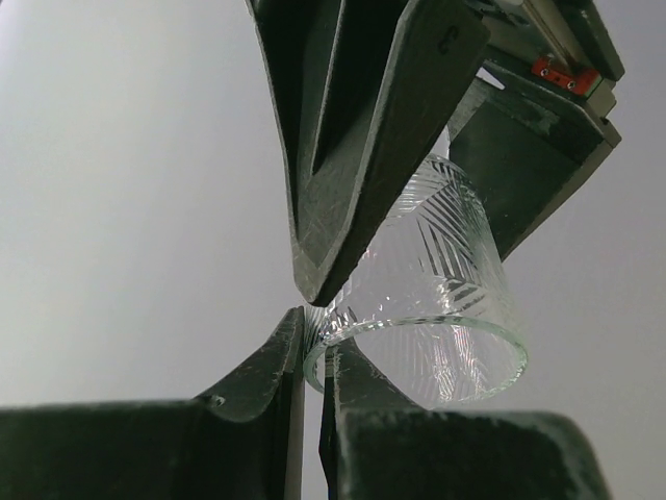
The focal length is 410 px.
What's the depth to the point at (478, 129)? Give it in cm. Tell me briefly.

From where the picture was taken, the point at (478, 129) is about 17.9cm away.

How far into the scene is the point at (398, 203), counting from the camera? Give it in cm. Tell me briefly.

The point at (398, 203) has a depth from the camera of 12.9cm.

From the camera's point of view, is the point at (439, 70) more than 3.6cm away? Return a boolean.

True

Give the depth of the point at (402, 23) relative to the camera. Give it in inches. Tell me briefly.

Measured from the camera, the point at (402, 23) is 2.8in away.

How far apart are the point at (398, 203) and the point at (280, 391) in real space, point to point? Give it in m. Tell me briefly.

The distance separating the point at (398, 203) and the point at (280, 391) is roughly 0.072m.

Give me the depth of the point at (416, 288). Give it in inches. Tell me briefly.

From where the picture was taken, the point at (416, 288) is about 4.1in away.

